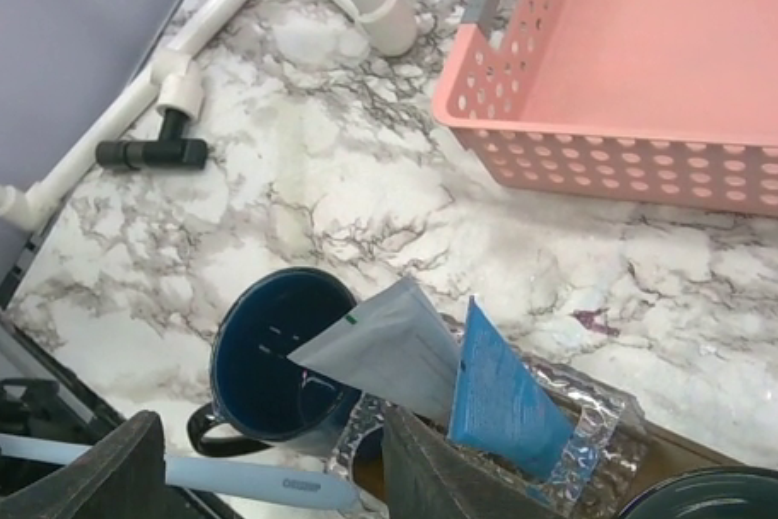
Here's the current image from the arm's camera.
Query: How long is a straight line from the fingertips to the dark blue cup near (280, 403) (centimetres)?
Result: 23.5cm
Query: how far is the pink basket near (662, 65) off the gripper centerline, left or right (centimetres)?
Result: 22.0cm to the right
Query: Please estimate how far the pink basket lies ahead of the gripper tips along its pointing axis. Use centimetres.
Result: 28.9cm
